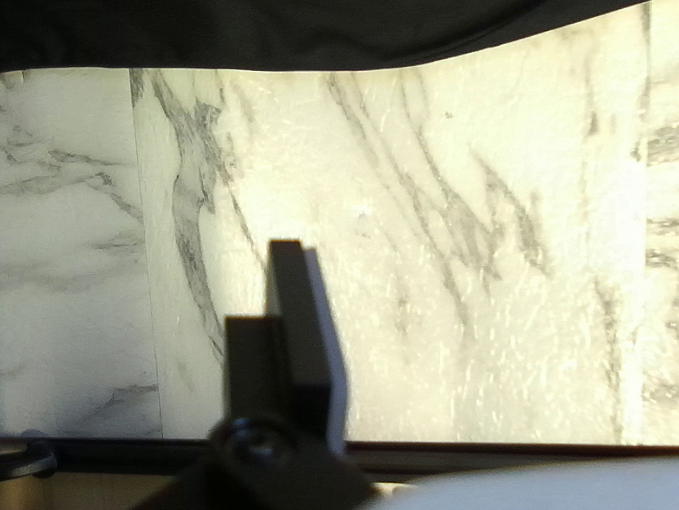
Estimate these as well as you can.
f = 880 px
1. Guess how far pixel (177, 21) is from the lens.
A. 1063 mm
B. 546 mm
B
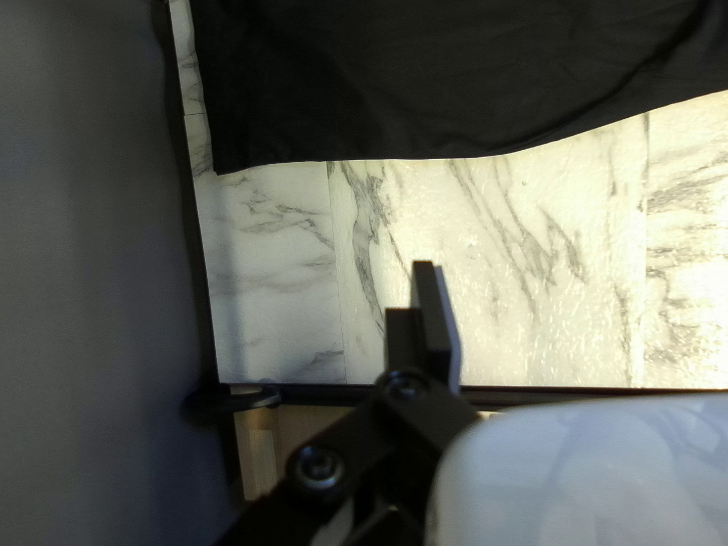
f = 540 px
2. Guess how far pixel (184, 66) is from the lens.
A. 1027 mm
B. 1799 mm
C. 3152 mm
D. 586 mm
D
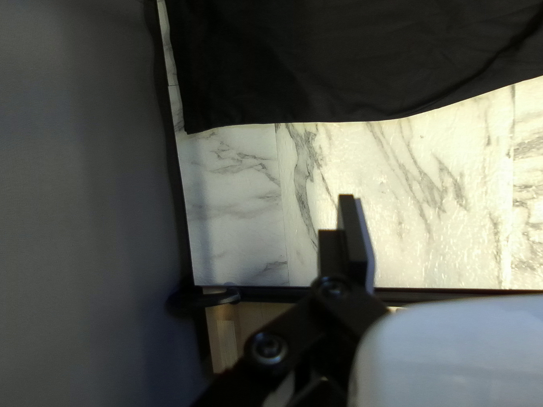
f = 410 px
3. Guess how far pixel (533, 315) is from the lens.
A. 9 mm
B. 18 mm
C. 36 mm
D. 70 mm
D
